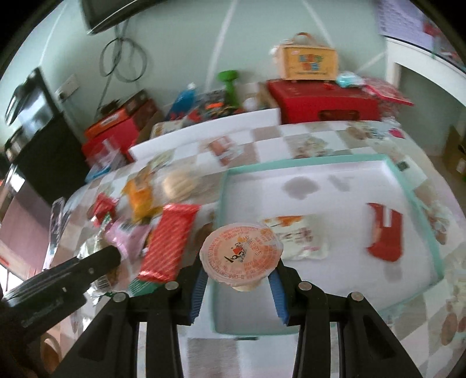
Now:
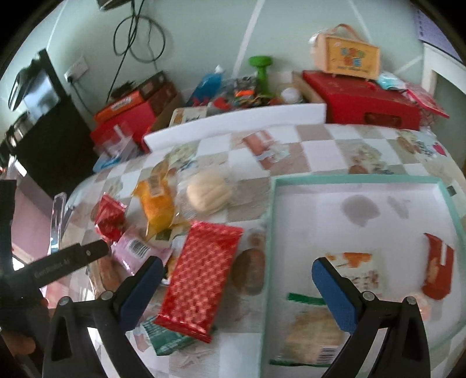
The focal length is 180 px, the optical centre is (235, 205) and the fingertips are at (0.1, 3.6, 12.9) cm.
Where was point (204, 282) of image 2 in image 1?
[171, 243]
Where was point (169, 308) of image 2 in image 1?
[147, 265]
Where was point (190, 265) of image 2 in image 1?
[162, 233]
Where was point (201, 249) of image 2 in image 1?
[170, 222]
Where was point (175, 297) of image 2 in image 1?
[151, 256]
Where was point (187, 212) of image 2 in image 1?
[162, 199]
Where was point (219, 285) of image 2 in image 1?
[182, 243]
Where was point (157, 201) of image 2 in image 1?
[140, 194]
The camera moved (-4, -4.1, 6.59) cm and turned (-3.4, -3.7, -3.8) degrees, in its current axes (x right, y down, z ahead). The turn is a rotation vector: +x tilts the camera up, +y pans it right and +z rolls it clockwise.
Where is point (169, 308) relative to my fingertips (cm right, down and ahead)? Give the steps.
In image 1: (147, 265)
Lens distortion: too large to triangulate
Estimated depth ≈ 14.1 cm
Right of the camera ≈ -6.2 cm
Down from the camera ≈ 9.7 cm
From the fingertips = (right, down, depth) − fingertips = (-6.2, 9.7, 14.1) − (0.1, 3.6, 12.9) = (-6.3, 6.1, 1.2) cm
Between the fingers? no
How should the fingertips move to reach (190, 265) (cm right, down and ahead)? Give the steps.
In image 1: (162, 233)
Lens distortion: small
With the camera's turn undone = (162, 233) rotated by (3.4, 3.7, 3.8) degrees = (174, 217)
Shift in y = 217 − 265 = -48 px
Pixels from centre = 217 − 205 = 12 px
Depth = (focal length × move down − pixels from centre × move ahead) ÷ shift = (180 × (-4.1) − 12 × 6.59) ÷ (-48) = (-738 − 79.08) ÷ (-48) = -817.08 ÷ (-48) = 17.0 cm
Right of the camera ≈ -4.6 cm
Down from the camera ≈ 6.1 cm
From the fingertips = (right, down, depth) − fingertips = (-4.6, 6.1, 17.0) − (0.1, 3.6, 12.9) = (-4.7, 2.5, 4.1) cm
Between the fingers? no
